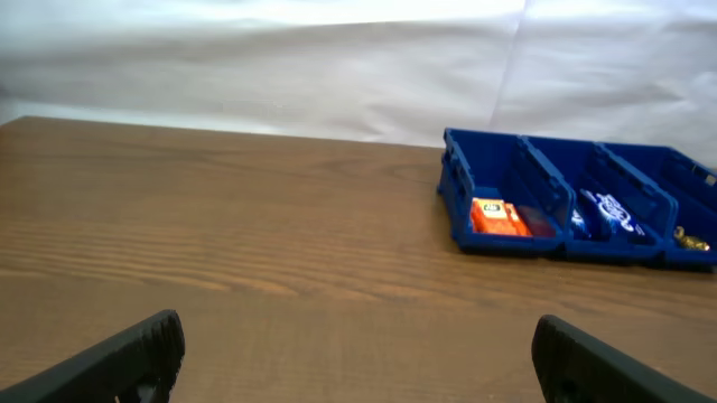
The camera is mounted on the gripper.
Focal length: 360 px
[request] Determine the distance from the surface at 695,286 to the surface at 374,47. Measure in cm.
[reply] Roughly 47.5 centimetres in a straight line.
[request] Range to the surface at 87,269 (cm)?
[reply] It's 33.1 centimetres away.
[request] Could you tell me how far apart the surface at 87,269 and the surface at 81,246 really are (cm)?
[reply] I'd say 4.0 centimetres.
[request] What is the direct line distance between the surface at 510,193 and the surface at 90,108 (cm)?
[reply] Roughly 68.8 centimetres.
